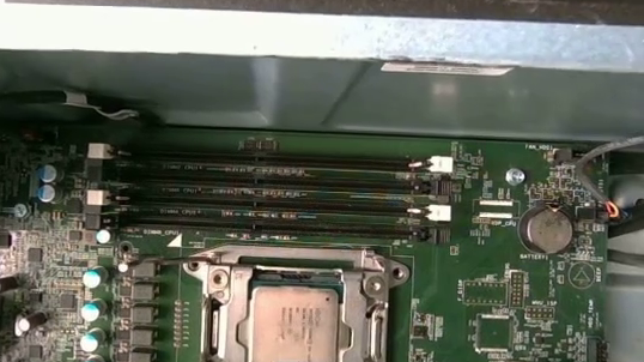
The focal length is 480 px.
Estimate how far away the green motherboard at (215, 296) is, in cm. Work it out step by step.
Real size ≈ 27.9 cm
Edge pixels: (4, 296), (602, 296)
Size in the image = 602 - 4 = 598 px
Depth = focal length * real size / size in the image = 480 * 27.9 / 598 = 22.4 cm
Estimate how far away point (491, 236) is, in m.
0.217
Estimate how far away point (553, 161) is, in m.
0.217
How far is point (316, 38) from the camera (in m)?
0.071
